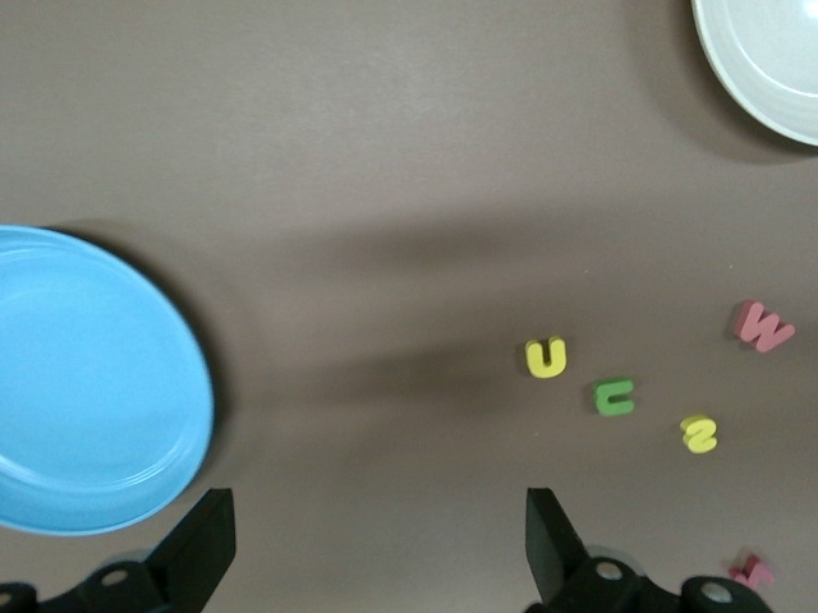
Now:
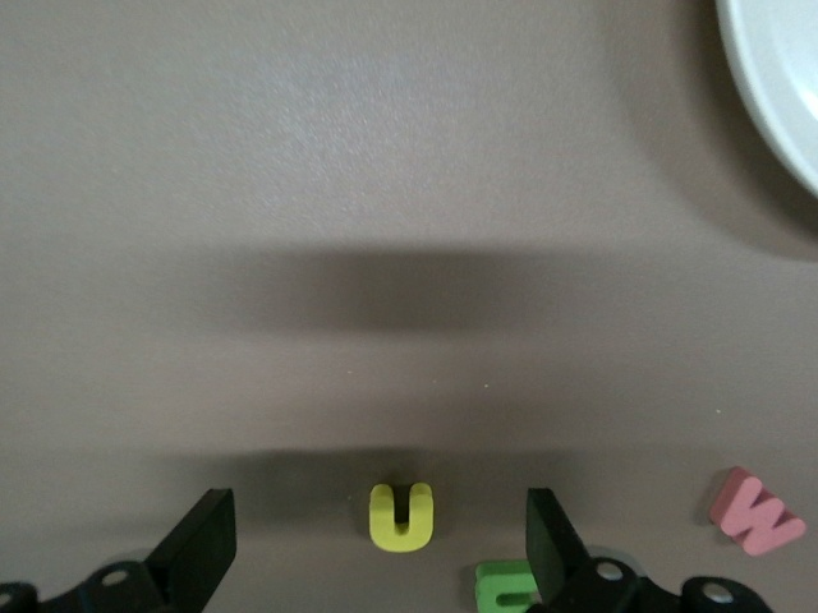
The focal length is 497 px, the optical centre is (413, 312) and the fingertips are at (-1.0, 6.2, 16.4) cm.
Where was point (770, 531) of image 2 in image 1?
[772, 335]
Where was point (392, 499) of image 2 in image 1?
[540, 347]
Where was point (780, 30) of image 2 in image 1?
[736, 29]
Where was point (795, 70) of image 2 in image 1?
[749, 53]
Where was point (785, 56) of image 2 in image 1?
[741, 44]
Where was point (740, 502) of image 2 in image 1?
[751, 320]
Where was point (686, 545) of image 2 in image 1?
[721, 356]
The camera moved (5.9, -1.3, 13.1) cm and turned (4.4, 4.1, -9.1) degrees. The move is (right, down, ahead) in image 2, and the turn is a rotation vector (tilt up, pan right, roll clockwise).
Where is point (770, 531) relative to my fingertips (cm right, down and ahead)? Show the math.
In image 1: (772, 335)
Lens distortion: small
Corrected for the turn = (772, 335) rotated by (-4.4, -4.1, 9.1) degrees = (713, 423)
Parallax in y = 423 - 531 = -108 px
Pixels from centre = 423 - 312 = 111 px
Depth = (focal length × move down - pixels from centre × move ahead) / parallax = (497 × (-1.3) - 111 × 13.1) / (-108) = (-646.1 - 1454.1) / (-108) = -2100.2 / (-108) = 19.4 cm
Right of the camera ≈ 14.1 cm
Down from the camera ≈ 8.7 cm
Offset = (right, down, depth) - fingertips = (14.1, 8.7, 19.4) - (-1.0, 6.2, 16.4) = (15.1, 2.5, 3.0) cm
Is that point where the fingertips would close? no
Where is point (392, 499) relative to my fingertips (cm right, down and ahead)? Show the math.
In image 1: (540, 347)
Lens distortion: small
Corrected for the turn = (540, 347) rotated by (-4.4, -4.1, 9.1) degrees = (494, 401)
Parallax in x = 494 - 392 = 102 px
Pixels from centre = 494 - 413 = 81 px
Depth = (focal length × move right - pixels from centre × move ahead) / parallax = (497 × 5.9 - 81 × 13.1) / 102 = (2932.3 - 1061.1) / 102 = 1871.2 / 102 = 18.3 cm
Right of the camera = (x - centre x) × depth / focal length = (392 - 413) × 18.3 / 497 = -0.8 cm
Down from the camera = (y - centre y) × depth / focal length = (499 - 312) × 18.3 / 497 = 6.9 cm
Offset = (right, down, depth) - fingertips = (-0.8, 6.9, 18.3) - (-1.0, 6.2, 16.4) = (0.2, 0.7, 1.9) cm
Is that point where the fingertips would close? no
